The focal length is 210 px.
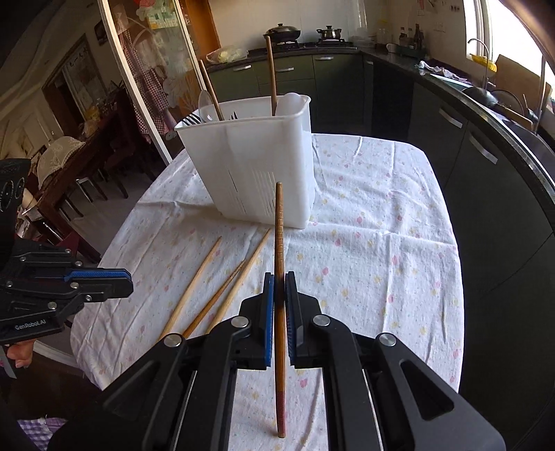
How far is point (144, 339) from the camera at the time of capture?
0.702 feet

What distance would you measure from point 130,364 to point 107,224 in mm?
2008

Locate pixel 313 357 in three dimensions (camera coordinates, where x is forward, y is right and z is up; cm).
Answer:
(6.7, 1.4, -4.7)

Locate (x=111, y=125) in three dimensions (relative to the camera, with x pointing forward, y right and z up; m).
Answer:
(1.406, -1.566, 0.990)

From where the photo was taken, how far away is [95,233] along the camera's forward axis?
1547 millimetres

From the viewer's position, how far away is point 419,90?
0.582 meters

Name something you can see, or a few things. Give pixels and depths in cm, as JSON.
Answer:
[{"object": "white utensil holder", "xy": [250, 156], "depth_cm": 20.0}, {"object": "dark chopstick", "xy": [278, 243], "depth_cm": 13.5}]

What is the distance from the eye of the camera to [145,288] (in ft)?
0.863

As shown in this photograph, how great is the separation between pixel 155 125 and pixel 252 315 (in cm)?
142.5

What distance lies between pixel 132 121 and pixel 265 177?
1.656m

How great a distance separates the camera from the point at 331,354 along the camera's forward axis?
0.062 m

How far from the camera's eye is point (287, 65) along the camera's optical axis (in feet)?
4.252

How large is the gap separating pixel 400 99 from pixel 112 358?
132.1 cm

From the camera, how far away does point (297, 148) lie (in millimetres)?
181

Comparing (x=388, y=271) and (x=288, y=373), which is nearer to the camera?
(x=288, y=373)

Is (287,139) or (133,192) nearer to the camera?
(287,139)

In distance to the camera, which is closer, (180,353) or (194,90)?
(180,353)

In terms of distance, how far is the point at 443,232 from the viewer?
0.747 ft
